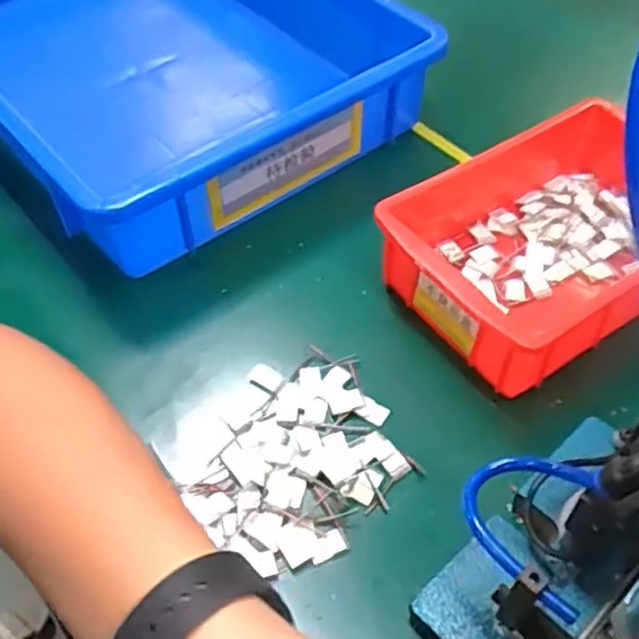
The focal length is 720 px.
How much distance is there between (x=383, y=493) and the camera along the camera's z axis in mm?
370

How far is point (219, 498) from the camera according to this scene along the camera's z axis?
0.36 meters

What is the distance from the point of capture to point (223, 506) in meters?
0.36

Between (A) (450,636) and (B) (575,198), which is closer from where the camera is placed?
(A) (450,636)

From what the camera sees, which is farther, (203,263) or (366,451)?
(203,263)

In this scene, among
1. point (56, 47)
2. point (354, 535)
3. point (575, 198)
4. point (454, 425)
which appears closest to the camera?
point (354, 535)

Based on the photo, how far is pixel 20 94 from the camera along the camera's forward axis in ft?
1.79

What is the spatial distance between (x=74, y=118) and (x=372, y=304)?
0.29 m

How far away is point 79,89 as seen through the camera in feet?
1.88

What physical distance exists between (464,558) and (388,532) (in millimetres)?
43

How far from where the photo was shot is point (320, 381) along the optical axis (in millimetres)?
414

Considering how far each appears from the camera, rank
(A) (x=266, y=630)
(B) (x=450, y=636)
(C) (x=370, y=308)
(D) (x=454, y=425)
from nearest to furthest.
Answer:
(A) (x=266, y=630) < (B) (x=450, y=636) < (D) (x=454, y=425) < (C) (x=370, y=308)

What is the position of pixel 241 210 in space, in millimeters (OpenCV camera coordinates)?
(-52, -73, 485)

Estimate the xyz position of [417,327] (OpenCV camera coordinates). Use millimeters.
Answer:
(61, 6, 446)

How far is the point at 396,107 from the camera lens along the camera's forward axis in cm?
52.5

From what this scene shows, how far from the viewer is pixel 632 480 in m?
0.24

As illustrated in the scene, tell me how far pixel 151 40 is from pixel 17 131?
228 mm

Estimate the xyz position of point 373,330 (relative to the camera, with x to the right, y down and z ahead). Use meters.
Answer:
(0.033, 0.008, 0.438)

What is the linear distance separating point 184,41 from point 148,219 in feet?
0.97

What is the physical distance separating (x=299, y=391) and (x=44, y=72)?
0.35m

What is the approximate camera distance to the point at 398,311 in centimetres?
45.2

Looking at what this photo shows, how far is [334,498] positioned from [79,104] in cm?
38.2

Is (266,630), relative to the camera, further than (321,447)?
No
